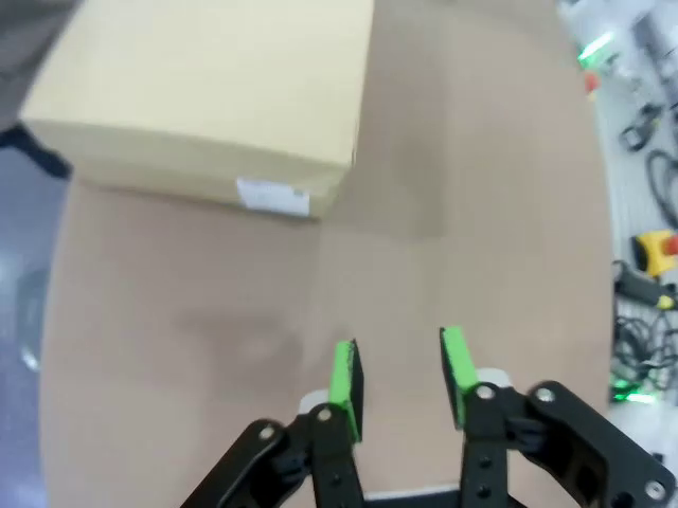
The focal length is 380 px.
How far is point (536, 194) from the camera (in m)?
0.382
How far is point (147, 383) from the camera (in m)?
0.282
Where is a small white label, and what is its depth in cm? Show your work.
Pixel: (260, 195)
Edge pixels: (239, 192), (309, 202)
Apparent span = √((309 − 239)² + (202 − 192)²) = 71 px
Real span ≈ 5.3 cm
Distance from the camera = focal length × real span / apparent span = 380 × 5.3 / 71 = 28.4 cm
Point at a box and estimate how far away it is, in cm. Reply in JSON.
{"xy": [225, 101], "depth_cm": 20.1}
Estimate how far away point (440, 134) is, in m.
0.370
